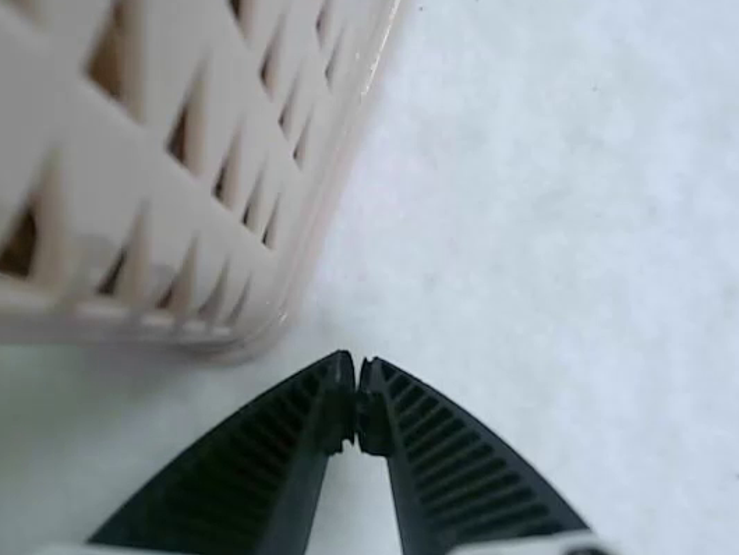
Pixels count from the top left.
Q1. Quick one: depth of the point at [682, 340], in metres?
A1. Roughly 0.137 metres from the viewpoint.

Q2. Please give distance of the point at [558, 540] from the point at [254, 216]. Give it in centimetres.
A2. Just about 6.1 centimetres.

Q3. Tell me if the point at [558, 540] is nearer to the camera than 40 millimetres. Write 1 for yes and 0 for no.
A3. 0

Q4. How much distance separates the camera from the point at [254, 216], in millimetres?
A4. About 95 millimetres from the camera.

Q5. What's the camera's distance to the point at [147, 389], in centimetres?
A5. 13.4 centimetres or so.

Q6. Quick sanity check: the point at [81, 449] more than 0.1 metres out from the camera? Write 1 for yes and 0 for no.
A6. 1

